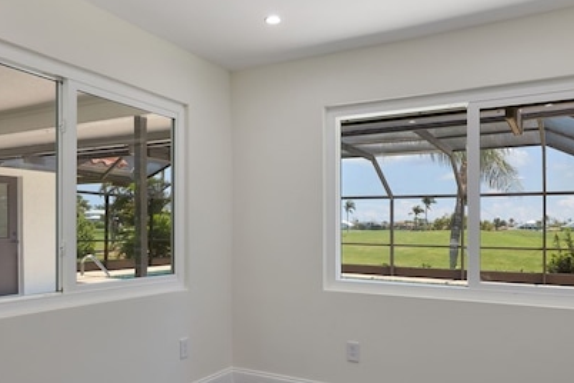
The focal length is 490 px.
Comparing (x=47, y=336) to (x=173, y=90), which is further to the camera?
(x=173, y=90)

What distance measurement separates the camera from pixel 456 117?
3.50 m

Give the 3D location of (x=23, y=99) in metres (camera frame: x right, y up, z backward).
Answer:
(-1.41, 0.49, -2.58)

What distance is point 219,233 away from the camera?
12.8ft

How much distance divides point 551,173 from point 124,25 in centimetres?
278

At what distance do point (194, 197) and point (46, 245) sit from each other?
4.08ft

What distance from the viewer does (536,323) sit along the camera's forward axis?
3.01 m

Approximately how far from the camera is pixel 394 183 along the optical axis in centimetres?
368

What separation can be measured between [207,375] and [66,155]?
6.46ft

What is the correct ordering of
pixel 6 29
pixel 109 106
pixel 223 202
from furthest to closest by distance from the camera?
pixel 223 202 → pixel 109 106 → pixel 6 29

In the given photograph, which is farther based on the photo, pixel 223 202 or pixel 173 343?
pixel 223 202

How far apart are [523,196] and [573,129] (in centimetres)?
47

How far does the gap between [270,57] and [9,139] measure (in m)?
2.00

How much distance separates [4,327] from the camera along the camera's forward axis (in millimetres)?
2261

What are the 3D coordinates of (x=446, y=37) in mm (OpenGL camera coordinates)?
(1015, 982, -3398)

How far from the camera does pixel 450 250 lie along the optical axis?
3452mm

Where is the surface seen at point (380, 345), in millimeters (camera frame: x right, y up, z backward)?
(642, -1068, -3426)

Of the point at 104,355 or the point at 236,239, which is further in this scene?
the point at 236,239

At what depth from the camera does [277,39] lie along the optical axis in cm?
345

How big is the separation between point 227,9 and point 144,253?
1.64m

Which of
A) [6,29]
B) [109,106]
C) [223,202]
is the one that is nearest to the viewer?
[6,29]

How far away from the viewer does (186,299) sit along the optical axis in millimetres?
3506

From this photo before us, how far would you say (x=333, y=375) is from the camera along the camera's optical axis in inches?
140
